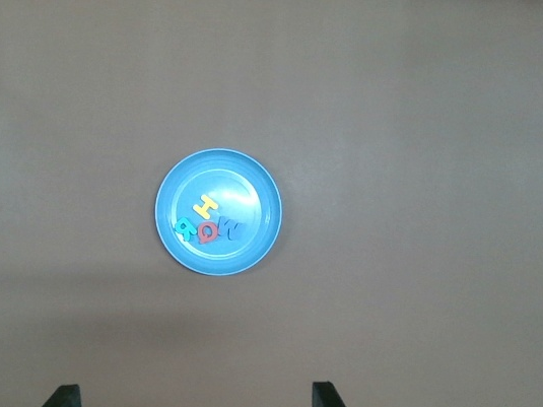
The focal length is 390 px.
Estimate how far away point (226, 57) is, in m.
0.619
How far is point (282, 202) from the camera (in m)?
0.635
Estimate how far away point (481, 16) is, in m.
0.615
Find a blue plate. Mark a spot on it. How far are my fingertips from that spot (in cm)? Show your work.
Where the fingertips would meet: at (197, 388), depth ≈ 16.4 cm
Blue plate: at (217, 202), depth ≈ 62.8 cm
Forward = object depth − fingertip depth = 62.8 − 16.4 = 46.4 cm
Right of the fingertips ≈ 0.2 cm
Down from the fingertips ≈ -12.8 cm
Total distance = √(forward² + right² + down²) = √(46.4² + 0.2² + (-12.8)²) = 48.1 cm
